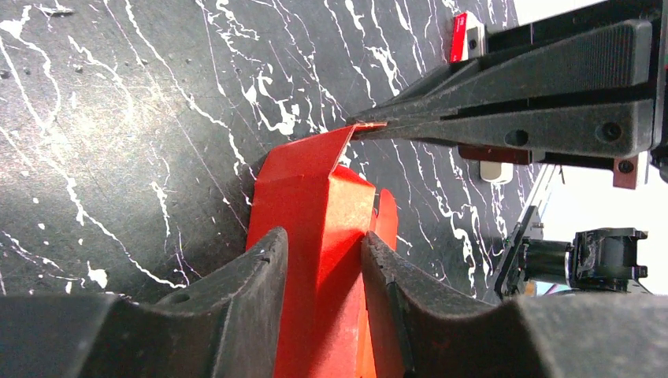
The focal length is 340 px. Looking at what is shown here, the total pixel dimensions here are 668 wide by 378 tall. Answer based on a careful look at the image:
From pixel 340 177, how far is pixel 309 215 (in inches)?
0.82

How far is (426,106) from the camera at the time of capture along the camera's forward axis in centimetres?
16.4

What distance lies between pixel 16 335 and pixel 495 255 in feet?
1.648

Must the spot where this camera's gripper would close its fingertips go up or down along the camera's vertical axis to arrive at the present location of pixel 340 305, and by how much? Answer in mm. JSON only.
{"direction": "down", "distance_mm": 28}

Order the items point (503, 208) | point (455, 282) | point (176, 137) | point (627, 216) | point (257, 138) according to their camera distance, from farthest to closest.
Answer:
1. point (627, 216)
2. point (503, 208)
3. point (455, 282)
4. point (257, 138)
5. point (176, 137)

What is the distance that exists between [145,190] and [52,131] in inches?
1.69

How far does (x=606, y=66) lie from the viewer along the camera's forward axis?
0.127m

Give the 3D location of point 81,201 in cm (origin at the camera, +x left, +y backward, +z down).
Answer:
(10.6, -14.6, 0.4)

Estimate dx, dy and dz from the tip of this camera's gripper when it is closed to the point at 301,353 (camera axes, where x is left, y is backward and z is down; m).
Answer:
(0.008, 0.018, 0.045)

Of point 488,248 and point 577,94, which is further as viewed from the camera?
point 488,248

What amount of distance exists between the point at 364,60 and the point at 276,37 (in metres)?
0.088

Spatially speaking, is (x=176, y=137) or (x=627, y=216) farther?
(x=627, y=216)

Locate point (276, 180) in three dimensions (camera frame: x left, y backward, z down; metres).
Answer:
(0.026, -0.174, -0.006)

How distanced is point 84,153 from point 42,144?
0.014 metres

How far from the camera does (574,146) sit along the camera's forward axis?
0.142 m

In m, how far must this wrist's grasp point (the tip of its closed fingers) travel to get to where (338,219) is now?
0.013

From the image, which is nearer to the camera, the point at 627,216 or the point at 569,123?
the point at 569,123

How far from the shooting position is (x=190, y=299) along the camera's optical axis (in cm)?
7.1

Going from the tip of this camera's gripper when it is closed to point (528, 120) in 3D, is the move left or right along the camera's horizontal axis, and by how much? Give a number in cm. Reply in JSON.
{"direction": "right", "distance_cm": 9.1}

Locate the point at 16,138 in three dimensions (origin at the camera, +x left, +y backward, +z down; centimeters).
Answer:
(12.2, -13.2, -2.1)

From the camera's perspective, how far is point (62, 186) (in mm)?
141

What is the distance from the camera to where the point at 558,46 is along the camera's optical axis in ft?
0.445

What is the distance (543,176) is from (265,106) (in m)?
0.606

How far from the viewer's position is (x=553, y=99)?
0.149 m

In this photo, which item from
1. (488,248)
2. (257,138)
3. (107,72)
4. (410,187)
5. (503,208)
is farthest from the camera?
(503,208)

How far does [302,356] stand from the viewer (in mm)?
131

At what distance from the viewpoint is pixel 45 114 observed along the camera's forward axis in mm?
138
